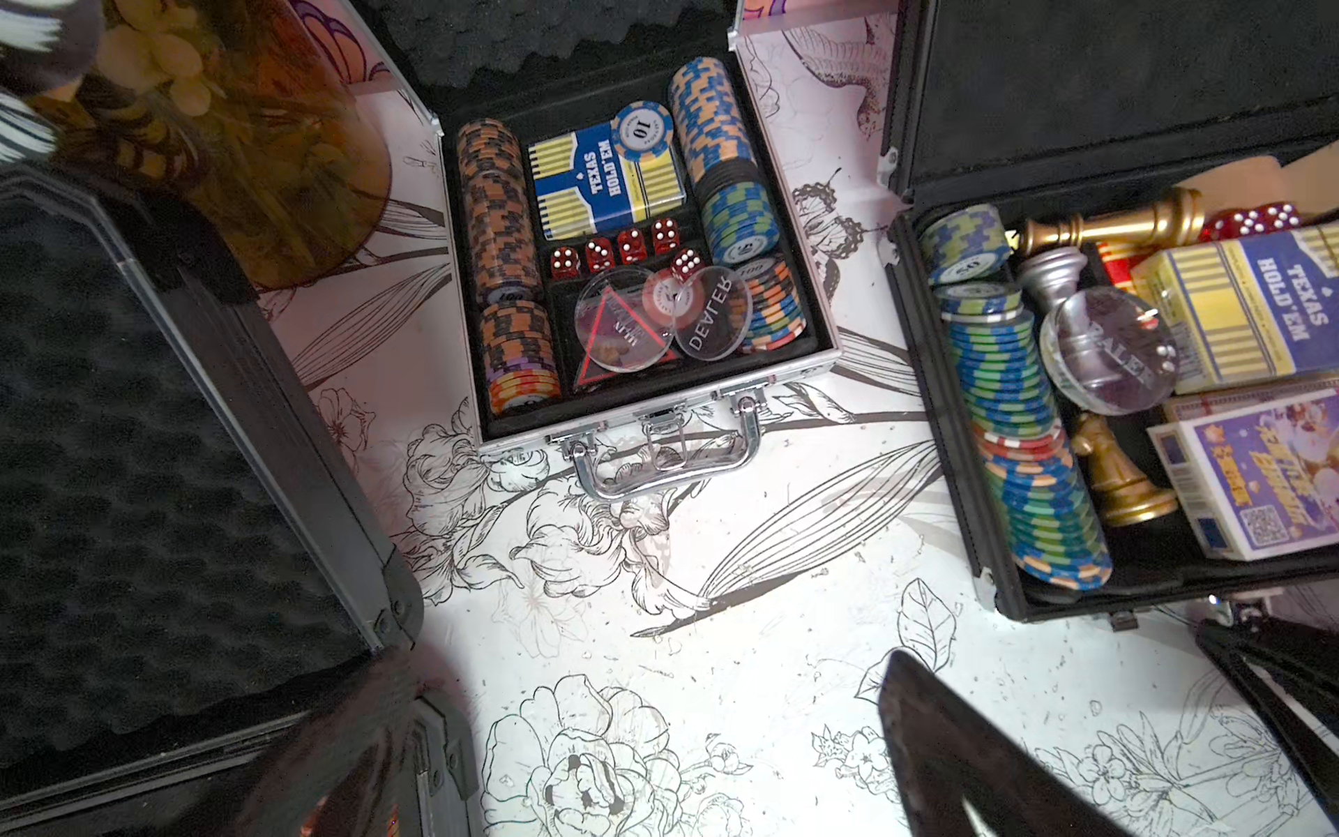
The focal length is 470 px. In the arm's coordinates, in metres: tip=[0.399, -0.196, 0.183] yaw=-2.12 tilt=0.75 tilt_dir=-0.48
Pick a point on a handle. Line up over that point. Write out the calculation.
Handle: at (690, 469)
Going straight down, the gripper lands at: (669, 598)
Gap right in the picture ≈ 0.013 m
Gap up in the picture ≈ 0.064 m
Picture right, in the arm's axes = (cos(yaw), sin(yaw)) = (cos(-2.12), sin(-2.12)) = (-0.522, -0.853)
Picture up, in the arm's axes = (-sin(yaw), cos(yaw)) = (0.853, -0.522)
Move = gap right × picture right + gap up × picture up = 0.013 × (-0.522, -0.853) + 0.064 × (0.853, -0.522) = (0.048, -0.044) m
Goal = tip + move = (0.399, -0.196) + (0.048, -0.044) = (0.447, -0.240) m
Distance to move = √(0.048² + (-0.044)²) = 0.065 m
Lined up before the move (within 0.02 m)? 0.065 ≥ 0.02, so no
